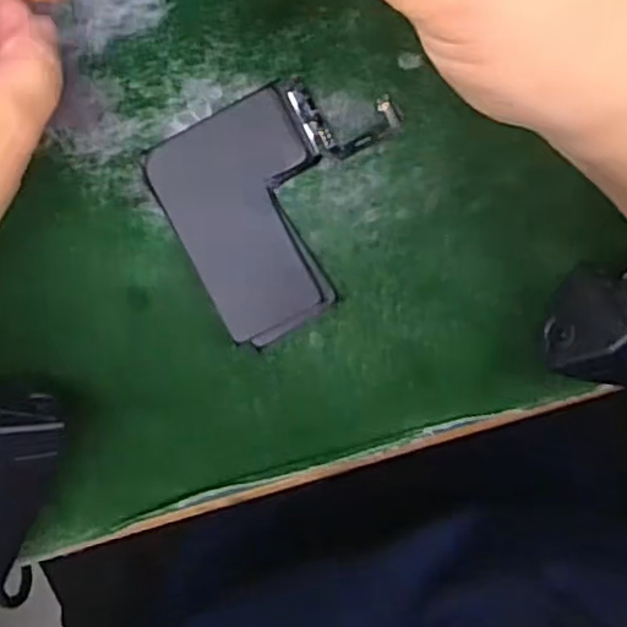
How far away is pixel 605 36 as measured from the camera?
0.15 metres

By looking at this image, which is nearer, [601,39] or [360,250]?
[601,39]

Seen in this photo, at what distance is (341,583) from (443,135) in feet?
0.55

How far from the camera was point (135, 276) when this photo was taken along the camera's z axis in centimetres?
27.6

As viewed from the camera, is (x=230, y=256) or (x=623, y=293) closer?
(x=623, y=293)

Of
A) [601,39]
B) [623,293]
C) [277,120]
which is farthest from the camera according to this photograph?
[277,120]

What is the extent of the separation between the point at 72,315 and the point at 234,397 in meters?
0.07

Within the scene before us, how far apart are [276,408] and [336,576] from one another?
6.6 centimetres

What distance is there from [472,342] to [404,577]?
0.291ft

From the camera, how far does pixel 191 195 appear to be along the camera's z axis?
0.859 feet

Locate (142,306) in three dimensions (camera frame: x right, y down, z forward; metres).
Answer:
(-0.064, -0.002, 0.276)

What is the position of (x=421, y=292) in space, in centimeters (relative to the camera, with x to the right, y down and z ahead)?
(4.0, -0.8, 27.6)

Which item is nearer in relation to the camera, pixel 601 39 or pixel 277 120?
pixel 601 39

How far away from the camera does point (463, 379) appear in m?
0.28

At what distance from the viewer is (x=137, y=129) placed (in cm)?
27.0

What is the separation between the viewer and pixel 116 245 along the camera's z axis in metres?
0.27

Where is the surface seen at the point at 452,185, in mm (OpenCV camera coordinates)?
(50, -46, 273)

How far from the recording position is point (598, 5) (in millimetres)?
151

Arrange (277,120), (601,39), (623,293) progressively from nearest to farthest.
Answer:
(601,39) < (623,293) < (277,120)

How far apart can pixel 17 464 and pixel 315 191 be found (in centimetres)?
13.8

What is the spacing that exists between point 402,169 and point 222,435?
0.388 ft

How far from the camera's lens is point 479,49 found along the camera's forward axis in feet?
0.54

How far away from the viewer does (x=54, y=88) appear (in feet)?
0.71
